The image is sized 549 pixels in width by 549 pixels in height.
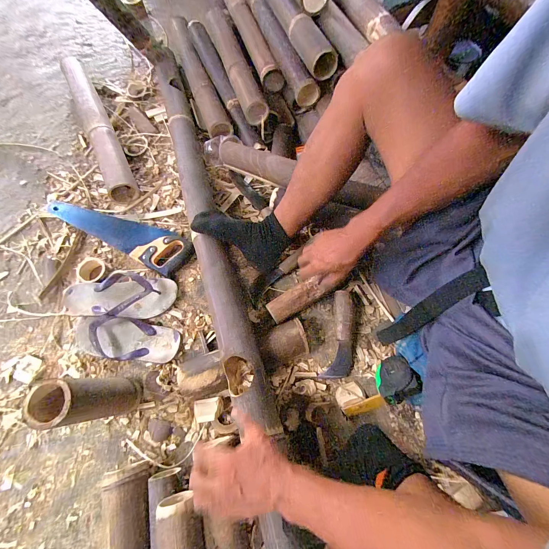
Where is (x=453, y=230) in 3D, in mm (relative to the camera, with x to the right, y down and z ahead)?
(268, -66, 393)

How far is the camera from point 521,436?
28.3 centimetres

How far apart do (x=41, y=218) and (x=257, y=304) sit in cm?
65.5

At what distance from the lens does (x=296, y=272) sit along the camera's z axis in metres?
0.667

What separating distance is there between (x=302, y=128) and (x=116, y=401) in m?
0.845

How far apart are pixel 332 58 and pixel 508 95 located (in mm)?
541

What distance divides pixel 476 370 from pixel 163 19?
1668 mm

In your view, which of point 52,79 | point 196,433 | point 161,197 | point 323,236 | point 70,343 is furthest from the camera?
point 52,79

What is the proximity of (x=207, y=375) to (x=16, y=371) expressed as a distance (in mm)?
439

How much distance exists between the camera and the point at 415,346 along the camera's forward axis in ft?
1.593

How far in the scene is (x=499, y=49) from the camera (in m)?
0.234

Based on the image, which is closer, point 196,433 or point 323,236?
point 323,236

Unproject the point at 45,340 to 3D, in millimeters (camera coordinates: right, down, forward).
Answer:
(-534, 155, 615)

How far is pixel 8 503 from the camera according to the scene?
50.4 cm

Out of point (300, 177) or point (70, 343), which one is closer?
point (300, 177)

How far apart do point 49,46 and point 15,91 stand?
0.733 feet

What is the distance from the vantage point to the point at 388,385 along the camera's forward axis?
512 millimetres

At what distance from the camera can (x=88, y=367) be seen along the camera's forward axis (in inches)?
23.25

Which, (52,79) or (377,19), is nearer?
(377,19)

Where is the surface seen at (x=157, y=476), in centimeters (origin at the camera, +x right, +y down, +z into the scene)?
(-21.5, 37.0, 48.2)

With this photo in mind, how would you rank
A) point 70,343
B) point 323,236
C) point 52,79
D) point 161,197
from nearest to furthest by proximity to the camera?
point 323,236
point 70,343
point 161,197
point 52,79

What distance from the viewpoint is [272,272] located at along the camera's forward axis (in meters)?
0.651

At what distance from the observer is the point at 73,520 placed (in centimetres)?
49.2
